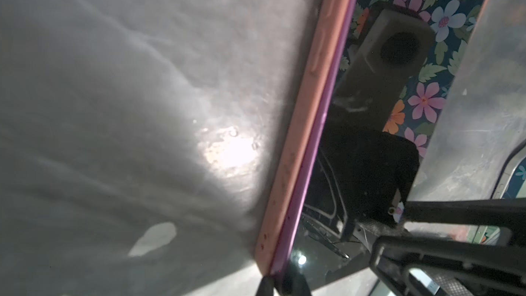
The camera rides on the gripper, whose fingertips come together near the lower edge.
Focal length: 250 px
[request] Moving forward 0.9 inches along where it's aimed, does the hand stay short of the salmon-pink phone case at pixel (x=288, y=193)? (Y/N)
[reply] N
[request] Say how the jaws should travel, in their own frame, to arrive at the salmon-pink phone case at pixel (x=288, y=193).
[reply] right: 0.1 inches; up: 1.4 inches; forward: 0.4 inches
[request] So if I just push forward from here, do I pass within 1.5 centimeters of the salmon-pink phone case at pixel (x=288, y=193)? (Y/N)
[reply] N
